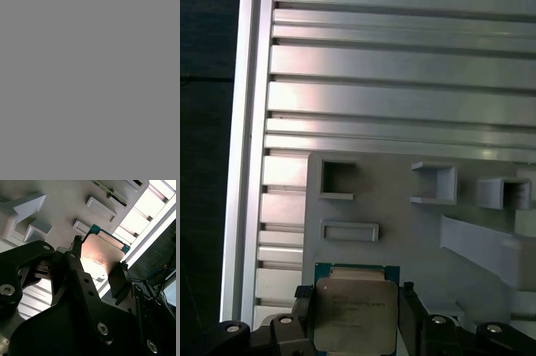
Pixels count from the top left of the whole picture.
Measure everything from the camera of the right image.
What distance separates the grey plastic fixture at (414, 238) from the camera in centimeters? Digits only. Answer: 31
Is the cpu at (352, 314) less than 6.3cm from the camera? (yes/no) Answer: No.
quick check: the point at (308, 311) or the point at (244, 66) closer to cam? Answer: point at (308, 311)
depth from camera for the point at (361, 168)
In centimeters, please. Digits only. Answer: 31
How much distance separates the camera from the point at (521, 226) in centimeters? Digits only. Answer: 32
